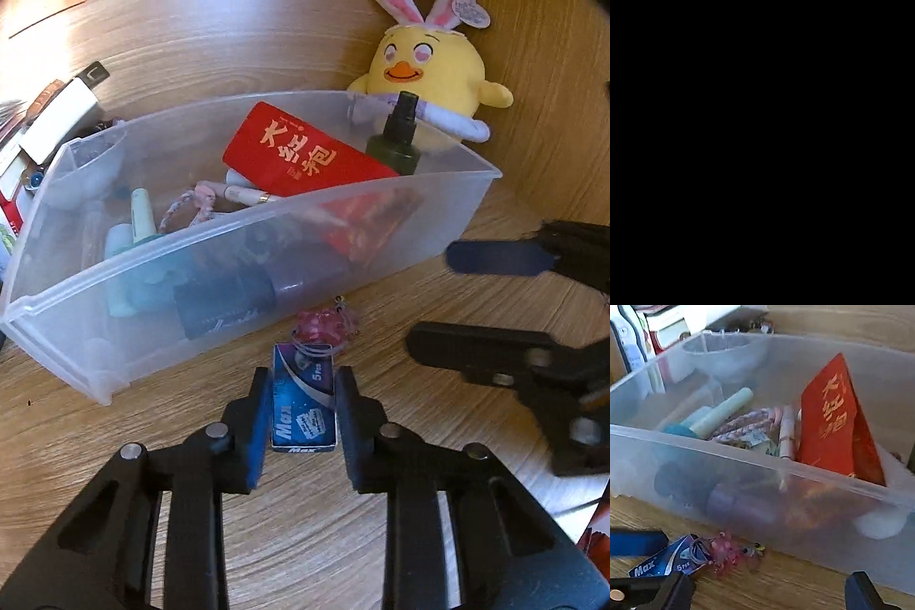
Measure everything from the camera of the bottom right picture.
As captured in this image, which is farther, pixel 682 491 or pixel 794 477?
pixel 682 491

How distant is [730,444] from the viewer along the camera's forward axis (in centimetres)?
23.1

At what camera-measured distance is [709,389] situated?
1.011ft

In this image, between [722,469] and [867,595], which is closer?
[867,595]

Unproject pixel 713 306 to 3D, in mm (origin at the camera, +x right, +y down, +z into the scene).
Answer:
(-53, -166, 300)

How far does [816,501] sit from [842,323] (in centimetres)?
27.3

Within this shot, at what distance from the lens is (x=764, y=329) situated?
0.315 m

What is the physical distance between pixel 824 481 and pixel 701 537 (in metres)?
0.104

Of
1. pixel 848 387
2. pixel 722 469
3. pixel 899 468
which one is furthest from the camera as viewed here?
pixel 848 387

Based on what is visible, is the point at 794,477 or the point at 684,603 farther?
the point at 794,477

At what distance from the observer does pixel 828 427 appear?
19.1cm

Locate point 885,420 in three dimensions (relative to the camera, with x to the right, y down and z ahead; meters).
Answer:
(0.106, -0.035, 0.248)

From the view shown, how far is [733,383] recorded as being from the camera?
0.305 m

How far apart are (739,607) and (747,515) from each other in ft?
0.167

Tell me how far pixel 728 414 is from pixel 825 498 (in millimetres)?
167

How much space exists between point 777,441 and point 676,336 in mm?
206

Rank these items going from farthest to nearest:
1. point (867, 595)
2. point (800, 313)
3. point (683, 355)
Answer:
point (800, 313), point (683, 355), point (867, 595)

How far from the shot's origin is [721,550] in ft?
0.571

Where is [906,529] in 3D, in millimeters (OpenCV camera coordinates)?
(59, 28, 111)

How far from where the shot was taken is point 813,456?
0.174m

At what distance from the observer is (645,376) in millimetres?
230

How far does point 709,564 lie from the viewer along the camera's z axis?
17.0cm
